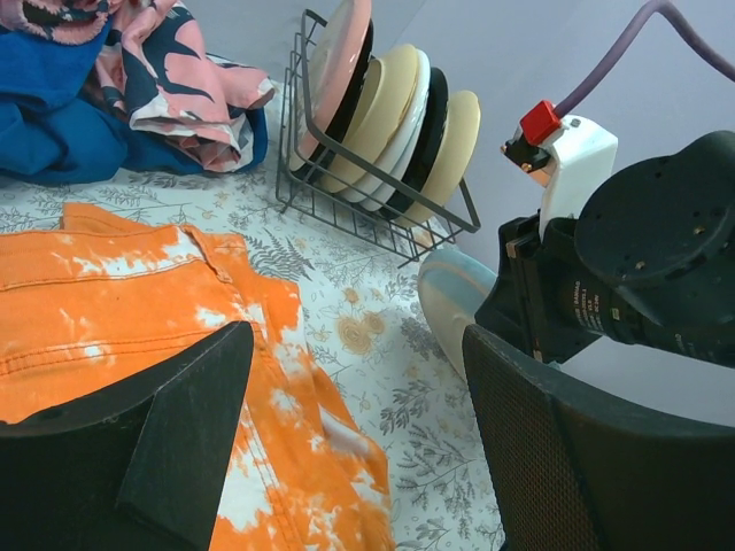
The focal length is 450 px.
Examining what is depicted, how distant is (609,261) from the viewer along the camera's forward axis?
182 millimetres

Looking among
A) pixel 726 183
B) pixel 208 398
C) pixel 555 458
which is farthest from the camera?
pixel 726 183

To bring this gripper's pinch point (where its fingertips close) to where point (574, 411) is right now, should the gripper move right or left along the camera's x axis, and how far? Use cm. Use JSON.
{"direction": "right", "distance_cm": 3.8}

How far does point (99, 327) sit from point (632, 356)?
2.319 ft

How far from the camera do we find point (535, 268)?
27.1cm

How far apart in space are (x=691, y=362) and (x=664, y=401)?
0.232 ft

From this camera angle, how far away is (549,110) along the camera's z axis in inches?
10.03

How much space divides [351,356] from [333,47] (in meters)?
0.319

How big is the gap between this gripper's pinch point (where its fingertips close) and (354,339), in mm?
310

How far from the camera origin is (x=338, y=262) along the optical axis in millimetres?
526

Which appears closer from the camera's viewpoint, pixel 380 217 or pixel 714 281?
pixel 714 281

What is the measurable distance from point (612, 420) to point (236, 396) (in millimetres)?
100

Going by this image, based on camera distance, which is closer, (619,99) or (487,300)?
(487,300)

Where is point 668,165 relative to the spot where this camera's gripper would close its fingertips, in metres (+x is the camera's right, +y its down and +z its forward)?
(0.124, -0.063, 0.026)

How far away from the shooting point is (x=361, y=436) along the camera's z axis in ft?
1.118

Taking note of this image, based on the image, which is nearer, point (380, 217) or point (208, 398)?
point (208, 398)

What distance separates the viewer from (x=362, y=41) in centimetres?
42.8

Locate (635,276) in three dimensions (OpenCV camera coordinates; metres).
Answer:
(0.107, -0.001, 0.172)

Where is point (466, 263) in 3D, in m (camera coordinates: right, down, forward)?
(0.098, -0.015, 0.410)

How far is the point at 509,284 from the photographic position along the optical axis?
1.043 feet

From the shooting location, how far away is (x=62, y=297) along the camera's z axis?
0.258m

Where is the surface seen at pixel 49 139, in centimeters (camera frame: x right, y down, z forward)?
(-22.6, -10.3, 32.6)

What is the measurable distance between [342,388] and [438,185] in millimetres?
277

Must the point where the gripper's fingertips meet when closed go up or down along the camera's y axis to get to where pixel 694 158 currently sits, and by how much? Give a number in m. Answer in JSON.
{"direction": "up", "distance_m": 0.064}

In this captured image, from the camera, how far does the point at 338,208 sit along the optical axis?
604 millimetres

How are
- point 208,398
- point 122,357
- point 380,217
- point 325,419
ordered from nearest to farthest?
1. point 208,398
2. point 122,357
3. point 325,419
4. point 380,217

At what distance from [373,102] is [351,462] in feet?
1.211
